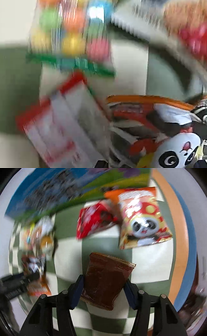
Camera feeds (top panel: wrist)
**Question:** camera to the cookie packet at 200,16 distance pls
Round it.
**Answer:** 4 inches

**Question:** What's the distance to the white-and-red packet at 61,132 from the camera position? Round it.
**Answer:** 5 inches

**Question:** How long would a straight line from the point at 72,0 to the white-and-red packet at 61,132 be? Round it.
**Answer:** 4 inches

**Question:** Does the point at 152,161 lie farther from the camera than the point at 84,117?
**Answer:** Nope

